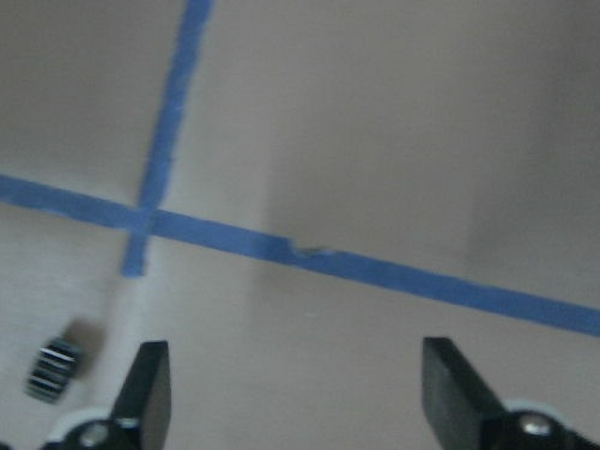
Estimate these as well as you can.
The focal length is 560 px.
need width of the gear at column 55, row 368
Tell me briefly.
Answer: Roughly 1.4 cm.
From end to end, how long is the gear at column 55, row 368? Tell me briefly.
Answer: 2.5 cm or so.
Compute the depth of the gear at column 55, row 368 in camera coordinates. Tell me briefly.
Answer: Maybe 20.8 cm.
